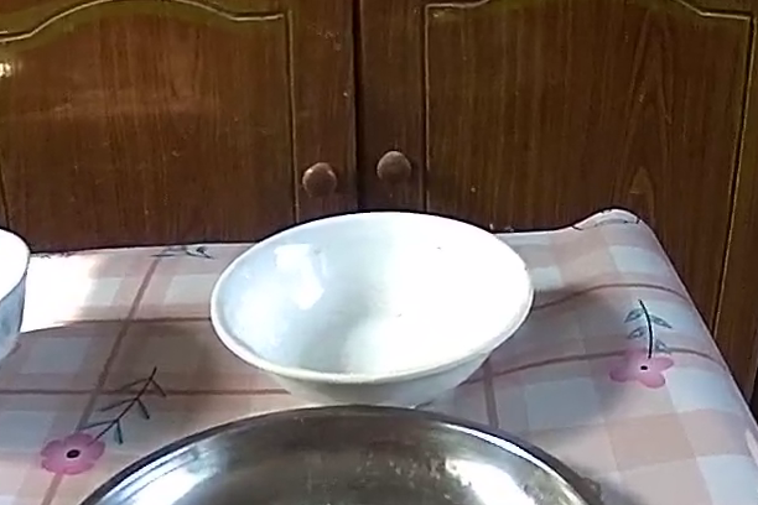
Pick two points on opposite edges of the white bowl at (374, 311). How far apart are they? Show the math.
Real span ≈ 15.1 cm
Edges: (209, 308), (530, 308)
Span in pixels = 530 - 209 = 321 px
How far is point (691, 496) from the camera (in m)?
0.370
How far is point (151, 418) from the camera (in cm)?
43.5
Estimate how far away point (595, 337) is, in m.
0.473
